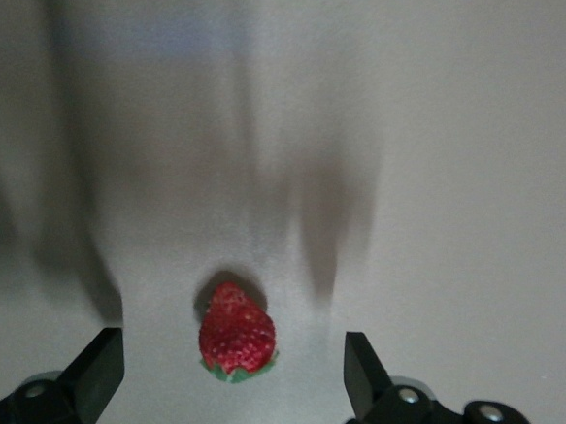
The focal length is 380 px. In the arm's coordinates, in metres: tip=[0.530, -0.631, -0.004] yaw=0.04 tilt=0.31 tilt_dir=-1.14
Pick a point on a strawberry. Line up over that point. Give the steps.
Strawberry: at (237, 333)
Spot straight below the gripper: (234, 349)
Offset right in the image: about 0.001 m
Offset up in the image: about 0.027 m
Image right, in the arm's axes = (cos(yaw), sin(yaw)) = (cos(0.04), sin(0.04)) = (0.999, 0.040)
Image up, in the arm's axes = (-sin(yaw), cos(yaw)) = (-0.040, 0.999)
Move = offset right * image right + offset up * image up = 0.001 * (0.999, 0.040) + 0.027 * (-0.040, 0.999) = (0.000, 0.027) m
Target = tip + move = (0.530, -0.631) + (0.000, 0.027) = (0.530, -0.604) m
Distance to move = sqrt(0.000^2 + 0.027^2) = 0.027 m
Already lined up (within 0.02 m)? 0.027 >= 0.02, so no
